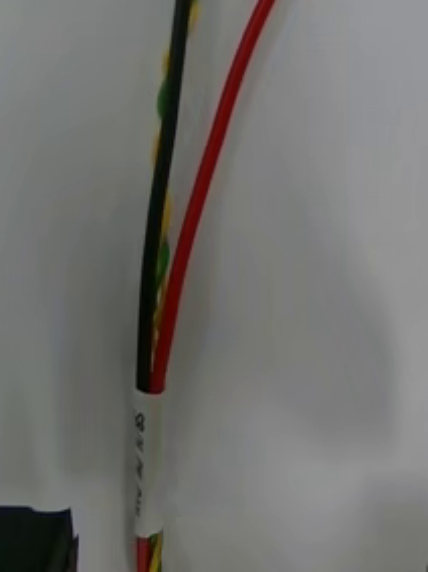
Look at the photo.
How far does the spot at (x=174, y=294) lie from the point of view of this shot (m)? A rough figure will do. Around 0.11 metres
How far does the spot at (x=287, y=245) lie from the point of view of this shot (m)? A rough figure will do. Around 0.11 metres
How far does the spot at (x=180, y=245) lie from the point of view of this shot (m)? A rough figure will do. Around 0.11 metres
How far does the spot at (x=47, y=199) lie from the point of view of this shot (m)? A rough figure will do. Around 0.10 metres
How far does the spot at (x=334, y=156) lie from the point of view of this shot (m)? A rough figure will do. Around 0.10 metres
